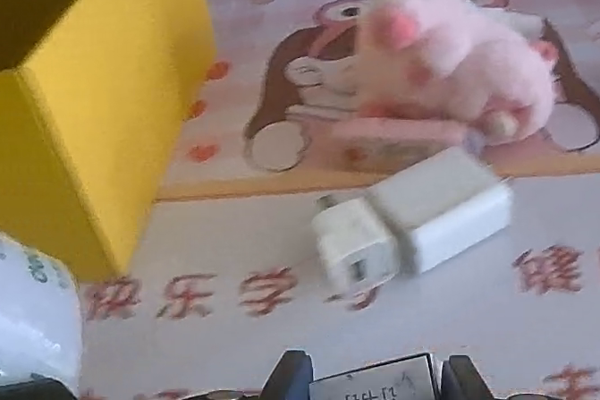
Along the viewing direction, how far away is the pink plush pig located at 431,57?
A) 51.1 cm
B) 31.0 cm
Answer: B
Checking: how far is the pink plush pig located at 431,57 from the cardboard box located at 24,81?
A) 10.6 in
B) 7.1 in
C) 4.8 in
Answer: B
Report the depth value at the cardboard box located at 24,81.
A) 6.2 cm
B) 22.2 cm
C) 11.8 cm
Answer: B
